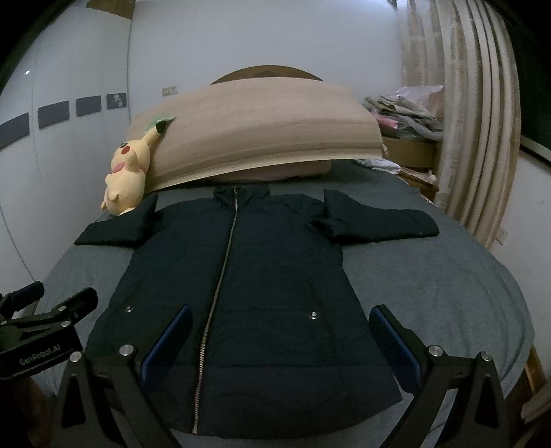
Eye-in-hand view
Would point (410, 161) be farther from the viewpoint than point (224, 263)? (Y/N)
Y

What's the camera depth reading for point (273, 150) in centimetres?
71.0 cm

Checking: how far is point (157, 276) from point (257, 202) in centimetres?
34.3 cm

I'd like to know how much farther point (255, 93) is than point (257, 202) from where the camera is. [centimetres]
11.3 cm

